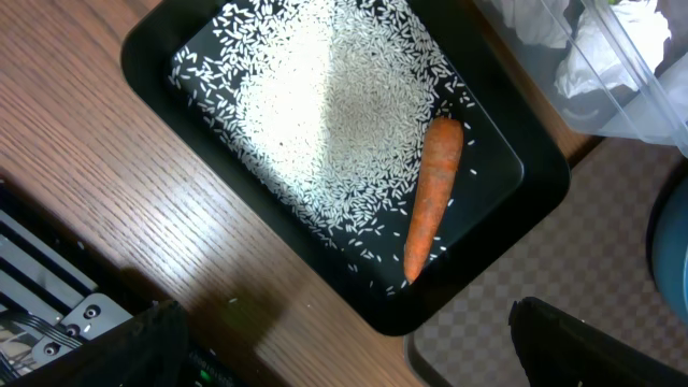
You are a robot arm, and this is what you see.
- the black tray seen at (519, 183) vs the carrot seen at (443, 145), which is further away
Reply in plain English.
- Of the black tray seen at (519, 183) and the carrot seen at (443, 145), the more distant from the viewpoint is the black tray.
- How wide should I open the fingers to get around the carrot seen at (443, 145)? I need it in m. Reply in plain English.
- Measured across, the carrot seen at (443, 145) comes to 0.023 m.
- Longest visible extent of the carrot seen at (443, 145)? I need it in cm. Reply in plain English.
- The longest visible dimension of the carrot seen at (443, 145) is 11.9 cm.
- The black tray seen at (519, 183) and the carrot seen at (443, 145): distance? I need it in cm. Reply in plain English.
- The actual distance between the black tray seen at (519, 183) and the carrot seen at (443, 145) is close to 9.0 cm.
